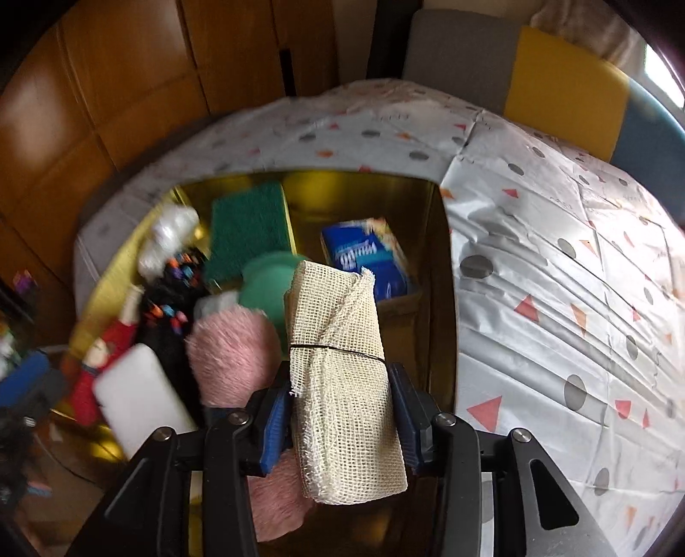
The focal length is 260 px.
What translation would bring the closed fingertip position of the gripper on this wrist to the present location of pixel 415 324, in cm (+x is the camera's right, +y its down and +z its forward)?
(5.0, -1.8, 4.6)

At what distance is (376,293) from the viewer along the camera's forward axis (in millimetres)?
159

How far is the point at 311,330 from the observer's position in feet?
0.36

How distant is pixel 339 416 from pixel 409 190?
0.18 metres

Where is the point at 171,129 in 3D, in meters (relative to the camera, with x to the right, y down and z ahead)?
(-0.563, -0.563, 0.602)

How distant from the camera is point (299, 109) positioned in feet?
1.54

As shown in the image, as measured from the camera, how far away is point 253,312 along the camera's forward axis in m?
0.14

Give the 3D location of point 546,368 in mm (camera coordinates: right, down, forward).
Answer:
(159, 54, 152)

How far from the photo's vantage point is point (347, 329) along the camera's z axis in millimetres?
112

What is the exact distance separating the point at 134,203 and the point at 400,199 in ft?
1.43

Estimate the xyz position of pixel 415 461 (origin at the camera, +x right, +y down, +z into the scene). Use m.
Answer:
(0.023, 0.050, 0.067)

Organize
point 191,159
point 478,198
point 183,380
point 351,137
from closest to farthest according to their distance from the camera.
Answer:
1. point 183,380
2. point 478,198
3. point 351,137
4. point 191,159

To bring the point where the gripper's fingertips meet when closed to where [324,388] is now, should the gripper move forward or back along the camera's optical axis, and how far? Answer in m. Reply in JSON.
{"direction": "back", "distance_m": 0.036}

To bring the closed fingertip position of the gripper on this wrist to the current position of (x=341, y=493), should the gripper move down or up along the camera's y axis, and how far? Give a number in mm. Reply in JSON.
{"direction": "down", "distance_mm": 30}

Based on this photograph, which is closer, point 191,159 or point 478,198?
point 478,198

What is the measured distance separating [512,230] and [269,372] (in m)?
0.26

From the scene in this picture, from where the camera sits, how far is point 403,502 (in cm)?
11.5

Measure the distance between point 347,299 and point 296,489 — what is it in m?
0.10

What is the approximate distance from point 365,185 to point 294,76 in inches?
42.59

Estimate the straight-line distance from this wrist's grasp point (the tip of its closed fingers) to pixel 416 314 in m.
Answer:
0.07

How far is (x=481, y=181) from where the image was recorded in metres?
0.28

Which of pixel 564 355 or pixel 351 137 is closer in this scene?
pixel 564 355

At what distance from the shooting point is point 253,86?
0.74 m

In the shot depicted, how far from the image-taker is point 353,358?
0.10 meters

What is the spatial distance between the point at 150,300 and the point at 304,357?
0.14m

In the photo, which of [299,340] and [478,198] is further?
[478,198]

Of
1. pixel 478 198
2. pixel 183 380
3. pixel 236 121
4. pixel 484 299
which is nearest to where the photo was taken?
pixel 183 380
